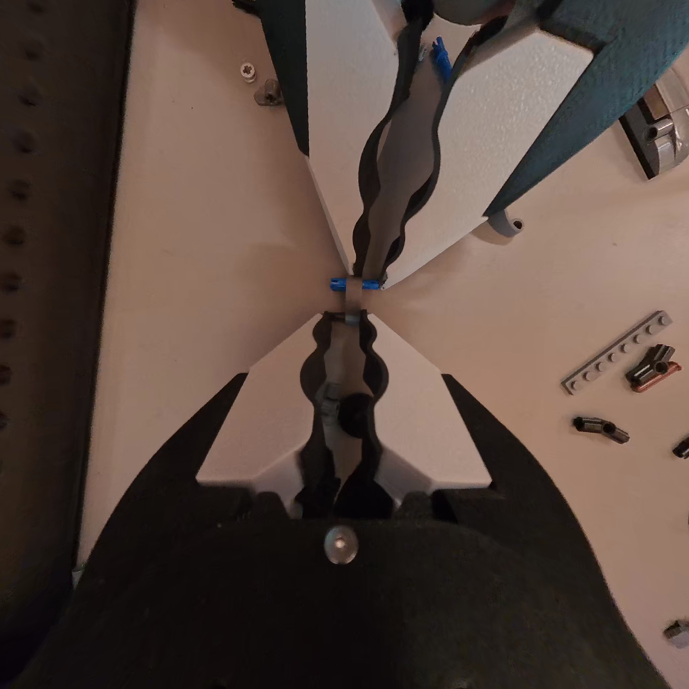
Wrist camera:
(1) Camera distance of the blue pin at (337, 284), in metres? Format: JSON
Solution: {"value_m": 0.149}
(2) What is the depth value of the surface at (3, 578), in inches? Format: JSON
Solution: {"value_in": 5.4}
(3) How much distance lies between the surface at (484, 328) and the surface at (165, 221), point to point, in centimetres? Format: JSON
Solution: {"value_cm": 18.2}
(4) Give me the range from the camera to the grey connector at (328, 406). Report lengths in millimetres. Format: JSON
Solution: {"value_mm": 152}
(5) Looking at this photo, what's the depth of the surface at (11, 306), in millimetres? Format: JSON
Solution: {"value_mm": 136}
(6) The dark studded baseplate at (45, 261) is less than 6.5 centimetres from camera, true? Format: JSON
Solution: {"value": false}
